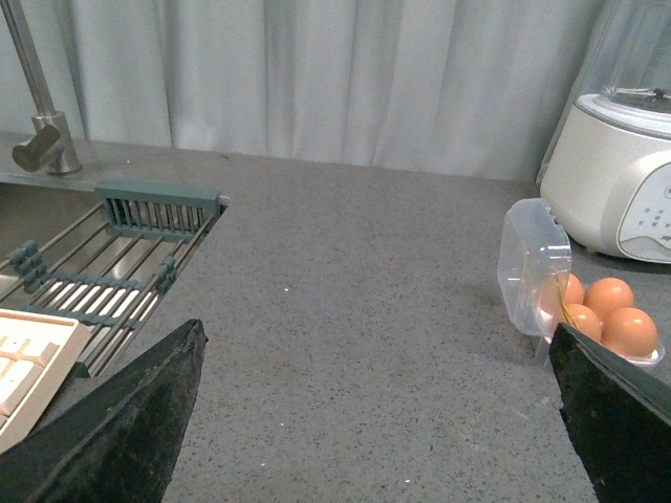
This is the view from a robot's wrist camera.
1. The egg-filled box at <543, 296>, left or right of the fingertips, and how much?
right 15.5 cm
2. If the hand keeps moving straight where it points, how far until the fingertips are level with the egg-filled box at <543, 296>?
19.1 cm
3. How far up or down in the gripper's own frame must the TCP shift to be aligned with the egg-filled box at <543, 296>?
down 12.0 cm
